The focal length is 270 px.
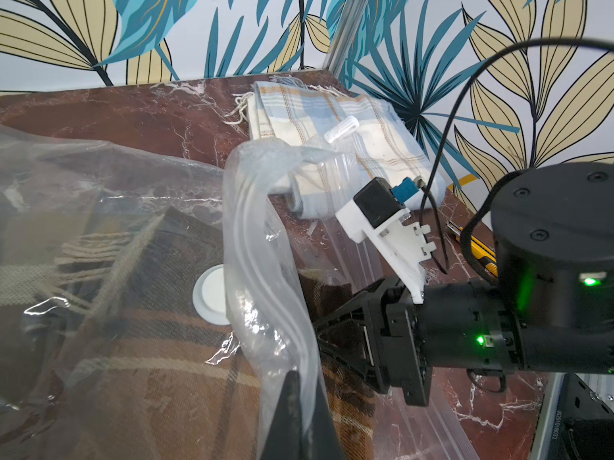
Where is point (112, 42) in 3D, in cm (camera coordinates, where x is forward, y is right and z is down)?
(38.9, -29.0, -26.2)

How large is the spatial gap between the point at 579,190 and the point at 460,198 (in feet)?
1.88

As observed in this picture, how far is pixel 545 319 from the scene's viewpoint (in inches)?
5.52

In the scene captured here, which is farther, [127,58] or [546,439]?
[127,58]

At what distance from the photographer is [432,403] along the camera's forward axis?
1.029 ft

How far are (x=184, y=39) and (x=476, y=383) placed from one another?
2.155ft

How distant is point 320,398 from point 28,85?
53.3 centimetres

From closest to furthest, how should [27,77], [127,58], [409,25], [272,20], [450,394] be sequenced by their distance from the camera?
[450,394] < [27,77] < [127,58] < [272,20] < [409,25]

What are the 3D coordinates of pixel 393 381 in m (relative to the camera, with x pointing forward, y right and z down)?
(0.185, 0.059, 0.097)

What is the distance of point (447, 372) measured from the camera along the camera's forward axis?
34.4 centimetres

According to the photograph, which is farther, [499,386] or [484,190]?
[484,190]

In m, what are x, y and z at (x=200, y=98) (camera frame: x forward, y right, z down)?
(0.459, -0.186, -0.214)

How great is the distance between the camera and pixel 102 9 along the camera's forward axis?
35.8 cm

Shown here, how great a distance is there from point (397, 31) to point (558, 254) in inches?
25.93

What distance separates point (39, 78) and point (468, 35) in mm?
715

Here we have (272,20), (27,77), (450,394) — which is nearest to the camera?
(450,394)

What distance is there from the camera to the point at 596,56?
1.381 feet

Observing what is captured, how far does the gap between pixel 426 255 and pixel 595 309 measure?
0.10 meters

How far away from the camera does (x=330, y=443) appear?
6.5 cm

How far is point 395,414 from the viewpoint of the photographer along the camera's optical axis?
0.29m

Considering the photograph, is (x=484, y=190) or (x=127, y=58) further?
(x=484, y=190)

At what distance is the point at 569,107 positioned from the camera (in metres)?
0.46

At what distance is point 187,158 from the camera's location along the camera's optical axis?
0.38 m
